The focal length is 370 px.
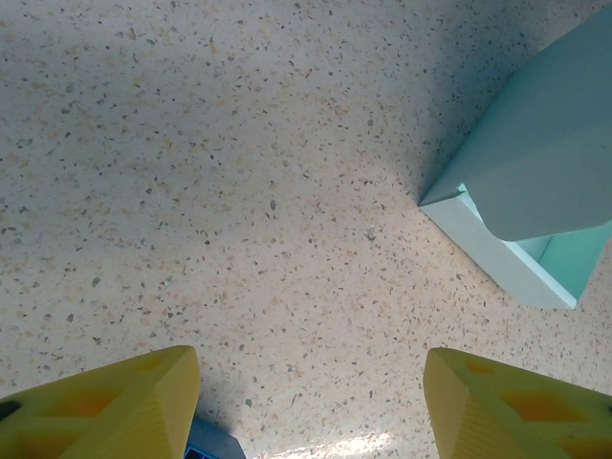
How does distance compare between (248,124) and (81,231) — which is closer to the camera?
(81,231)

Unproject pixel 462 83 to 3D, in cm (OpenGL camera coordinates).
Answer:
(11.4, 10.6, -26.9)

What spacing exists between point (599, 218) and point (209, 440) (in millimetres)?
182

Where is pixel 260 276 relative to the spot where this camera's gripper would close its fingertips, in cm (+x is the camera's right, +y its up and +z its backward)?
(-2.6, 0.8, -10.8)

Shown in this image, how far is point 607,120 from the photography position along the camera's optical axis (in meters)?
0.131

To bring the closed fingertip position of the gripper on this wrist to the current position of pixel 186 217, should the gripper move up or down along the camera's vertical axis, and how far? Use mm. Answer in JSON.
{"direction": "up", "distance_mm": 40}

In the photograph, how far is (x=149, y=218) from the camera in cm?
18.4

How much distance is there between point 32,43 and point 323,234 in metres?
0.171

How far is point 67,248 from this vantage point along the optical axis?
6.69 inches

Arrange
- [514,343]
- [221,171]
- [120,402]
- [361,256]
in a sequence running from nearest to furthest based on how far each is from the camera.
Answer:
[120,402]
[221,171]
[361,256]
[514,343]

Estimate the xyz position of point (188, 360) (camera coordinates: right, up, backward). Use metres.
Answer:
(-0.027, -0.030, -0.086)

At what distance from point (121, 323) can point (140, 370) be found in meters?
0.114

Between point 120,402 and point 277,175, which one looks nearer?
point 120,402

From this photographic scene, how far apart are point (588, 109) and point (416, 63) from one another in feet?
0.430

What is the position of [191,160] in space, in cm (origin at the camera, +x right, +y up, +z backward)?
(-6.0, 3.6, -19.4)

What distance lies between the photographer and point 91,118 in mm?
179

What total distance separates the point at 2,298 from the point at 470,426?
0.186m

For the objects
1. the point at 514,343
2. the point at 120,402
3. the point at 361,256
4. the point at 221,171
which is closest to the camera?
the point at 120,402

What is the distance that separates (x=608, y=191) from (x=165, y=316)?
0.194m

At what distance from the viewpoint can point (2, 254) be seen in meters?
0.161

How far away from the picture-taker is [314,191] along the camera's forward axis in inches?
8.57

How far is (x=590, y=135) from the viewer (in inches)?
5.38

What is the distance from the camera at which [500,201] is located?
18.7cm

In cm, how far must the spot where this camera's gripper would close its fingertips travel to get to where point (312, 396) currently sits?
12.6

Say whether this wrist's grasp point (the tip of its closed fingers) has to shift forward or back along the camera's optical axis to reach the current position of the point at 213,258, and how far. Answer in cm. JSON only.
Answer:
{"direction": "forward", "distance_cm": 10.0}

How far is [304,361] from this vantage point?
20.6 cm

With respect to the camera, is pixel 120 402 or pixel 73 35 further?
pixel 73 35
